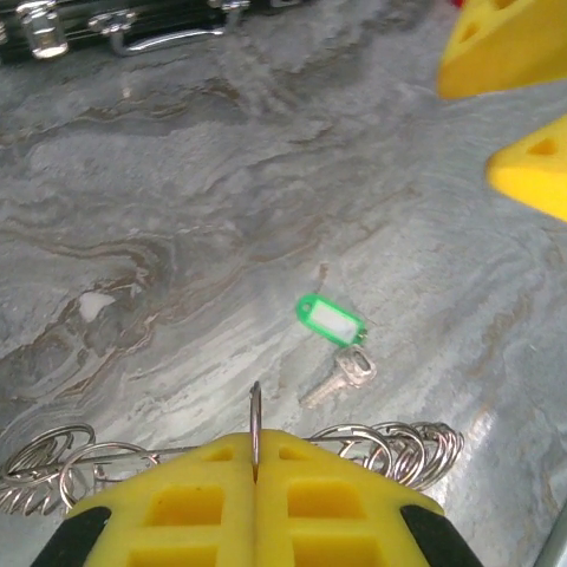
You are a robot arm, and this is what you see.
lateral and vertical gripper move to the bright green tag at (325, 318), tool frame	48 mm to the right / 78 mm down.
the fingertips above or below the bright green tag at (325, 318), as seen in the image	Below.
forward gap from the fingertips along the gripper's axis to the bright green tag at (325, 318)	193 mm.
